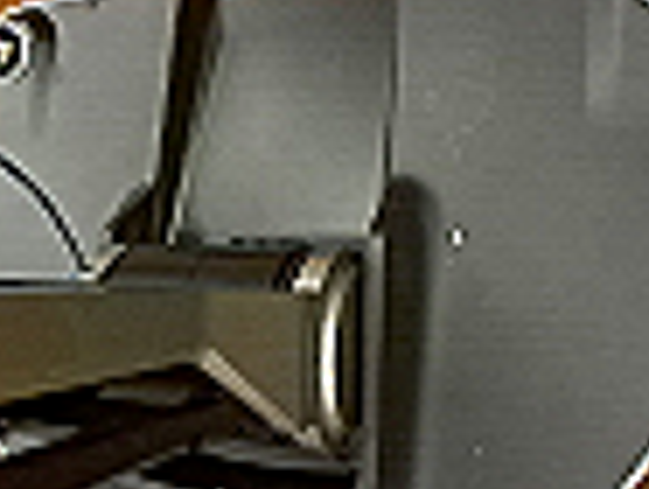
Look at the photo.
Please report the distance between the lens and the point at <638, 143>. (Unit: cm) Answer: 39.1 cm.
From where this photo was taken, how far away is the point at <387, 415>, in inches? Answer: 15.9 in.
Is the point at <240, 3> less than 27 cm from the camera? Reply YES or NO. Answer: NO.
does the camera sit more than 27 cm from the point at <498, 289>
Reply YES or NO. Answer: YES.
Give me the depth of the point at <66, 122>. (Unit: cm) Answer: 54.7 cm.
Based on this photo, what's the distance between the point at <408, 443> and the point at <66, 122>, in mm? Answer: 392 mm.
